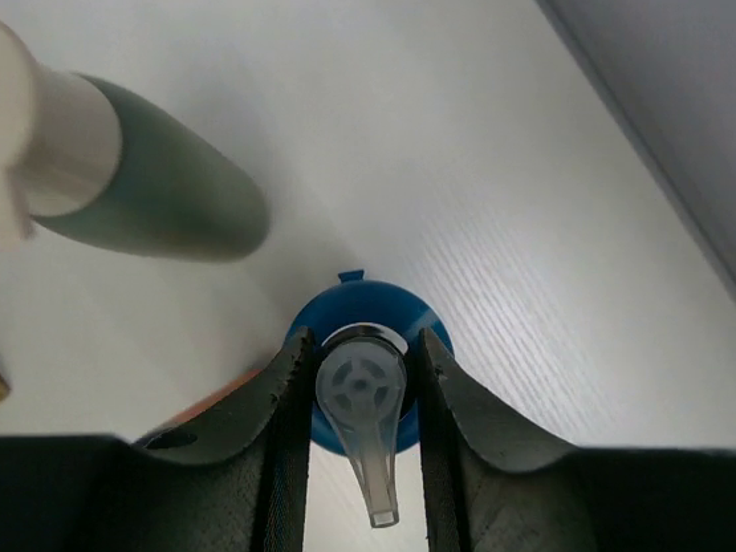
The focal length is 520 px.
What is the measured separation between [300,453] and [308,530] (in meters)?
0.01

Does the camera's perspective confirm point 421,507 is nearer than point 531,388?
Yes

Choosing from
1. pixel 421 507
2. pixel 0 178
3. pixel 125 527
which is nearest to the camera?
pixel 125 527

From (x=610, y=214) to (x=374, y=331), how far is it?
23.3 centimetres

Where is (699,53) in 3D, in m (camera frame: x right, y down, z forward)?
(0.167, -0.112, 0.253)

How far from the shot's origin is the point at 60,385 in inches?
12.23

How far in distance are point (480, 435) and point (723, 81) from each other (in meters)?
0.27

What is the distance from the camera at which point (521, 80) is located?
0.997 feet

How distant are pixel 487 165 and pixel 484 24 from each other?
0.09 meters

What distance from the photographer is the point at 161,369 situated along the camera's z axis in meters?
0.31

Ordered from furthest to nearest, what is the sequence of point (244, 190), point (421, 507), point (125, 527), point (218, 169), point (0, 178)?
point (244, 190), point (218, 169), point (0, 178), point (421, 507), point (125, 527)

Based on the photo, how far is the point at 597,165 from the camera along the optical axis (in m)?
0.30

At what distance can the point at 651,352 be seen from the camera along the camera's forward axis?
0.30 meters

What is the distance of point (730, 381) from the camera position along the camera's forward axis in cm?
29.9

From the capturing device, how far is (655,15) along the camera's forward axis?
0.26 metres

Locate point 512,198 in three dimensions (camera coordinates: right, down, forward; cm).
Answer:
(8.5, -4.6, 30.3)

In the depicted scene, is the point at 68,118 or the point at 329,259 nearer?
the point at 68,118

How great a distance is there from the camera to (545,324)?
301 mm

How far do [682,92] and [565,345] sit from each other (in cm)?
15.5

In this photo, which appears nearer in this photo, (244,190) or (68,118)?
(68,118)

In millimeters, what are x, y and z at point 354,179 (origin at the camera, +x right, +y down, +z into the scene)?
(-8, -57, 306)

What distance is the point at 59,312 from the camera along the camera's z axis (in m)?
0.31

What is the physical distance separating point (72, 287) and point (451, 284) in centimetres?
22.5
